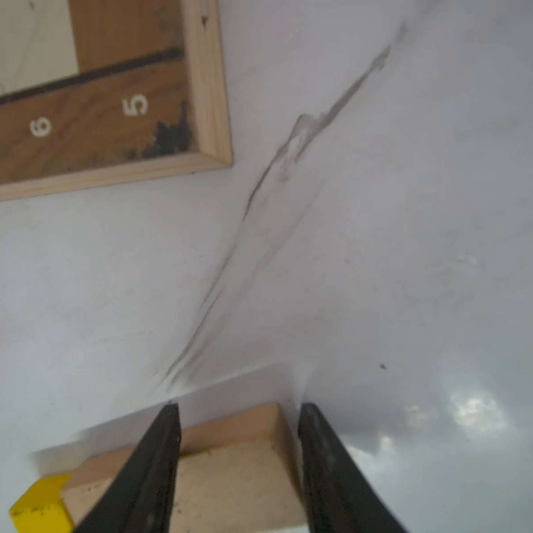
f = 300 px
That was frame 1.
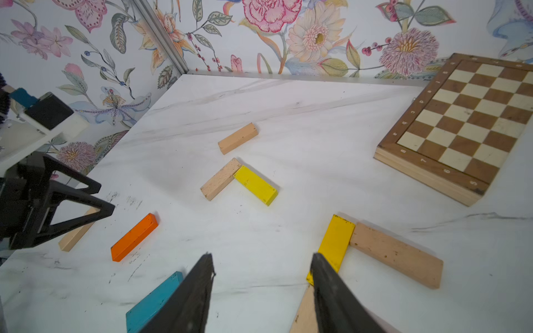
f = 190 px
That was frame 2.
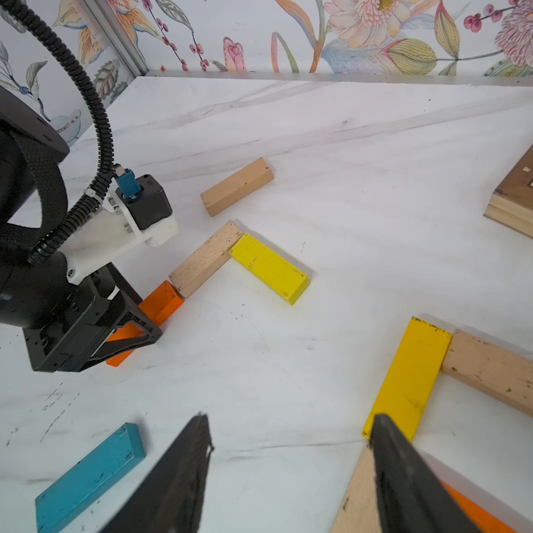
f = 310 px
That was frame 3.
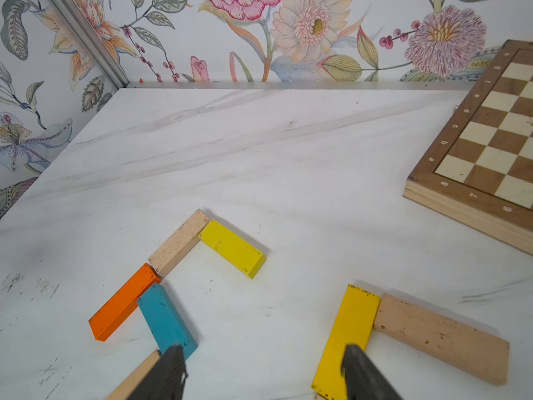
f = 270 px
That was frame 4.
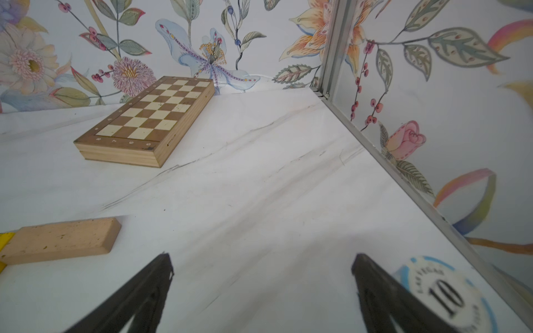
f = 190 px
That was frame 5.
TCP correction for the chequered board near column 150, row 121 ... left: 175 millimetres, up: 7 millimetres
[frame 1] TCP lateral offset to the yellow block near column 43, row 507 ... left: 73 millimetres
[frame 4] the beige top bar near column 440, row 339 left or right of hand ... right
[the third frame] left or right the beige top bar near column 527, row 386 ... right
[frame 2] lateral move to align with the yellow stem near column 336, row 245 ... right: 99 millimetres
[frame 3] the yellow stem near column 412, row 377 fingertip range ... 153 millimetres
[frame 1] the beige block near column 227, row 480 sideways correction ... left: 3 millimetres
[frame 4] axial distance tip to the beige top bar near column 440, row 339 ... 88 millimetres
